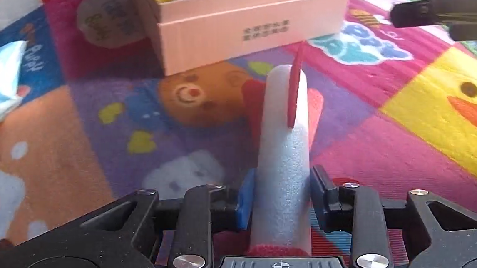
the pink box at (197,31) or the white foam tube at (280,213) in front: the white foam tube
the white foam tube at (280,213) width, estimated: 2.4 centimeters
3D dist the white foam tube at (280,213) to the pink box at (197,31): 17.5 centimeters
